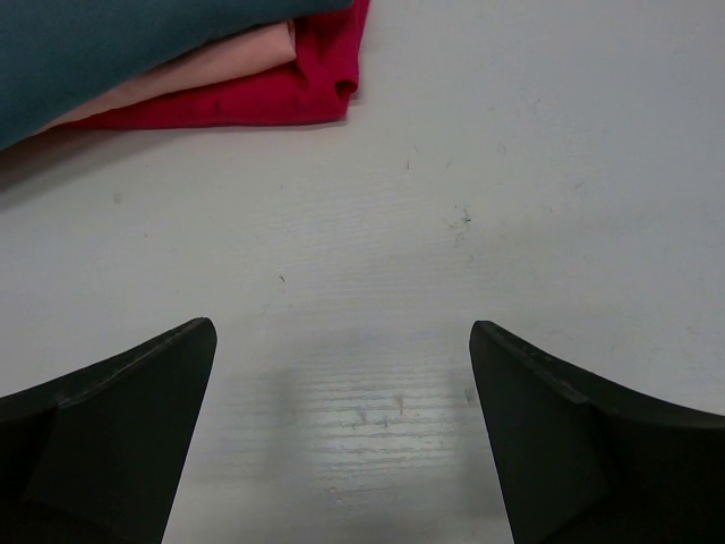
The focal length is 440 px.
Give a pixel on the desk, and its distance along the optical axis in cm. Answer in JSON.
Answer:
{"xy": [510, 170], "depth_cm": 22.8}

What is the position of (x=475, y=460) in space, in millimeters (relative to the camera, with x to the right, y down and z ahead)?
(46, 72, 173)

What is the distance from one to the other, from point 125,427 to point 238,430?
9.9 centimetres

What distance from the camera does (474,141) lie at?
23.9 cm

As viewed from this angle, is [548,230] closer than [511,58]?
Yes

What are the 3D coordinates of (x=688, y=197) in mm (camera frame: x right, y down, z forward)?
(160, -39, 212)

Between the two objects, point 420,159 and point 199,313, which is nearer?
point 199,313

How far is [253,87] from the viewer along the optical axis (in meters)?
0.240

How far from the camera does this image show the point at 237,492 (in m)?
0.177

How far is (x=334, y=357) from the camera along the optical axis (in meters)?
0.196

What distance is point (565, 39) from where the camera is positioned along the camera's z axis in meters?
0.265

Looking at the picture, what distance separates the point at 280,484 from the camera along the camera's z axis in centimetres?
17.7

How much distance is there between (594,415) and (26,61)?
0.880 feet

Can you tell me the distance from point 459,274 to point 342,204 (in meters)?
0.070

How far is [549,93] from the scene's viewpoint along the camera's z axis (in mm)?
248

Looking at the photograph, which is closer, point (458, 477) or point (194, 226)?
point (458, 477)

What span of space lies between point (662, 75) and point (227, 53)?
0.241m

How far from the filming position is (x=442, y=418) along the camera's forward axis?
0.594ft
